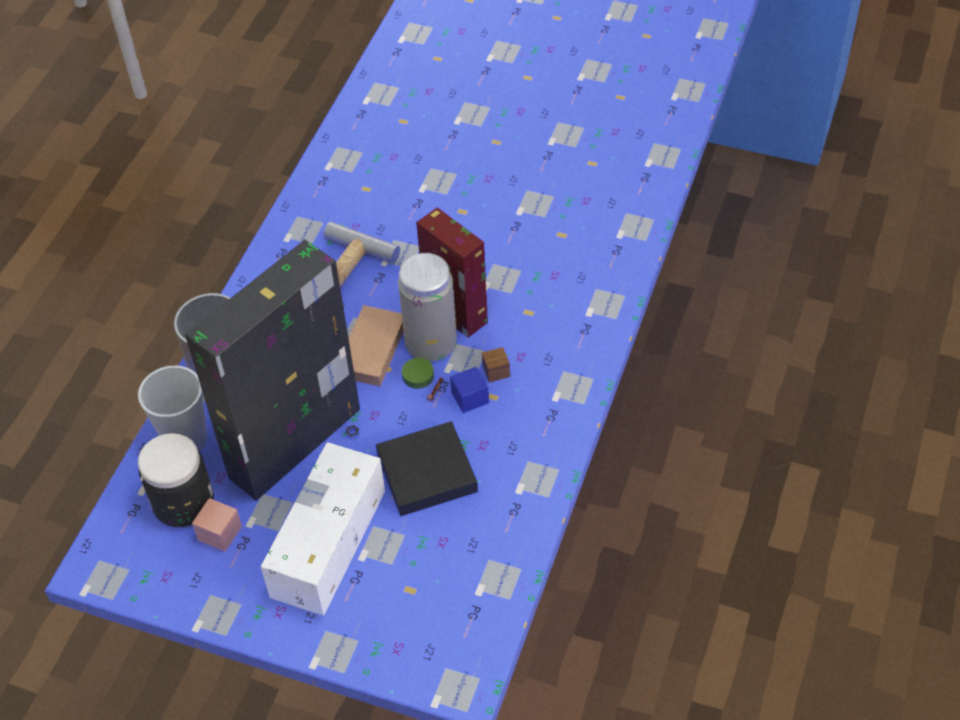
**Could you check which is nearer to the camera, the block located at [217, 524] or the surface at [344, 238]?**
The block located at [217, 524] is closest.

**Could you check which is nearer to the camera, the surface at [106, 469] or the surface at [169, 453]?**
The surface at [169, 453] is closest.

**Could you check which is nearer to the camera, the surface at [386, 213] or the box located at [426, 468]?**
The box located at [426, 468] is closest.

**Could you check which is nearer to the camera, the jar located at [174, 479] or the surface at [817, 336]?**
The jar located at [174, 479] is closest.

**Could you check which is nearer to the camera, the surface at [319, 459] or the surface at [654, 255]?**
The surface at [319, 459] is closest.

